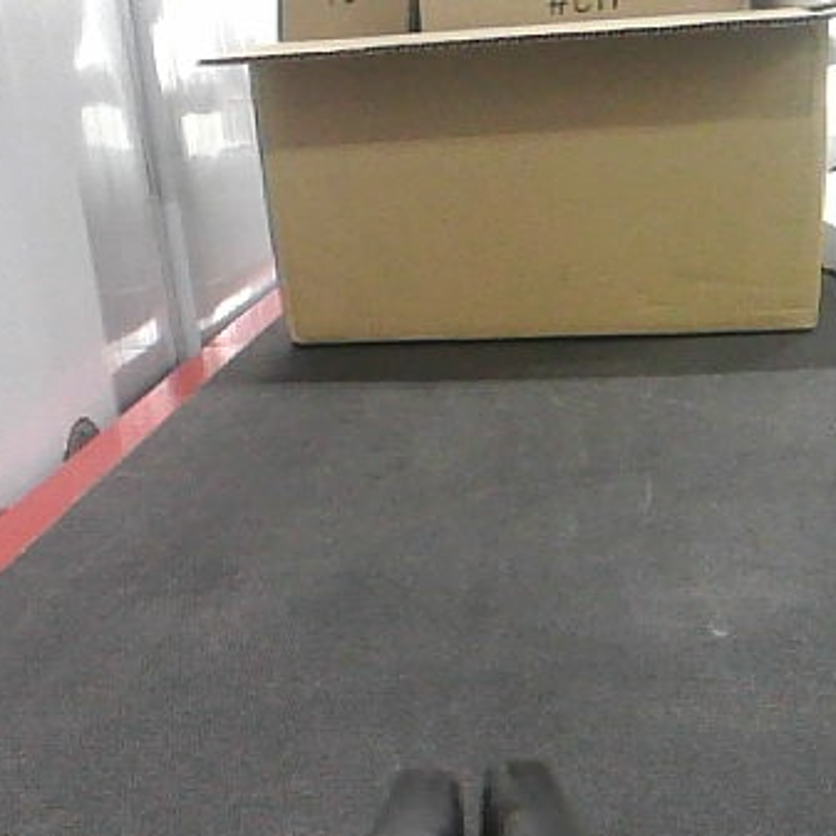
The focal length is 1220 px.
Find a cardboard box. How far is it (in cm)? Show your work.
Location: (544, 169)
Opposite edges: (261, 172), (824, 172)
Span in the image = 824 - 261 = 563 px
Physical span ≈ 45.7 cm
Depth = focal length * physical span / span in the image = 1220 * 45.7 / 563 = 99.0 cm
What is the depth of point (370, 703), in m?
0.500
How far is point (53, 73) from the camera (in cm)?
92.1
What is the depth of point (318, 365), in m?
1.027
